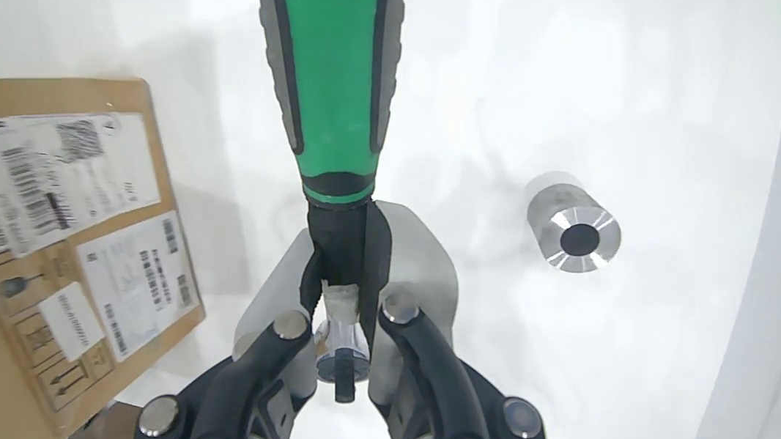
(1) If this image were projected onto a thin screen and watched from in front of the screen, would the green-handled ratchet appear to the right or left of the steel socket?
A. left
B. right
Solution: A
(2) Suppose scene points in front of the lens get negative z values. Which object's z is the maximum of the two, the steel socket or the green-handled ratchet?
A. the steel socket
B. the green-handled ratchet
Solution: B
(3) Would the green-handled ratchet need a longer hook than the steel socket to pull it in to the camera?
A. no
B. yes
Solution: A
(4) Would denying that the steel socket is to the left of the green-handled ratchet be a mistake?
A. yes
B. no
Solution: B
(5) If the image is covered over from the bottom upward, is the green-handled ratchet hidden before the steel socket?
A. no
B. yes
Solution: A
